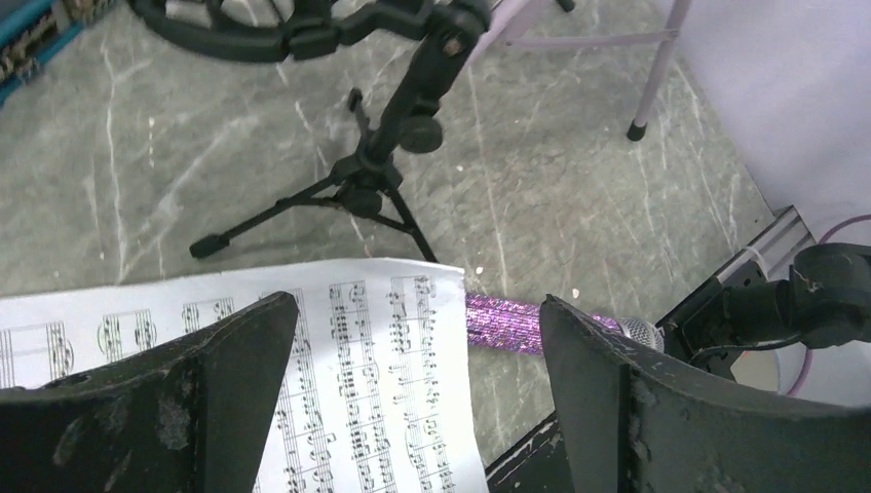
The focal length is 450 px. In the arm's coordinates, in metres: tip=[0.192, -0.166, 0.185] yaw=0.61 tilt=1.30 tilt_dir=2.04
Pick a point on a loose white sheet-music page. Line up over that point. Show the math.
Loose white sheet-music page: at (348, 380)
Going straight down, the gripper lands at: (308, 359)
Offset right in the image: about 0.029 m
Offset up in the image: about -0.012 m
Image right, in the arm's axes = (cos(yaw), sin(yaw)) = (cos(0.61), sin(0.61)) = (0.820, 0.573)
Image up, in the arm's axes = (-sin(yaw), cos(yaw)) = (-0.573, 0.820)
Move = offset right * image right + offset up * image up = 0.029 * (0.820, 0.573) + (-0.012) * (-0.573, 0.820) = (0.031, 0.007) m
Target = tip + move = (0.192, -0.166) + (0.031, 0.007) = (0.223, -0.159) m
Distance to move = sqrt(0.031^2 + 0.007^2) = 0.032 m
Already lined up (within 0.02 m)? 0.032 >= 0.02, so no
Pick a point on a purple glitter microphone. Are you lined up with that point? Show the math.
Purple glitter microphone: at (502, 320)
Going straight down, the gripper lands at: (308, 359)
Offset right in the image: about 0.132 m
Offset up in the image: about 0.033 m
Image right, in the arm's axes = (cos(yaw), sin(yaw)) = (cos(0.61), sin(0.61)) = (0.820, 0.573)
Image up, in the arm's axes = (-sin(yaw), cos(yaw)) = (-0.573, 0.820)
Move = offset right * image right + offset up * image up = 0.132 * (0.820, 0.573) + 0.033 * (-0.573, 0.820) = (0.089, 0.103) m
Target = tip + move = (0.192, -0.166) + (0.089, 0.103) = (0.281, -0.063) m
Distance to move = sqrt(0.089^2 + 0.103^2) = 0.136 m
Lined up (within 0.02 m)? 0.136 >= 0.02, so no
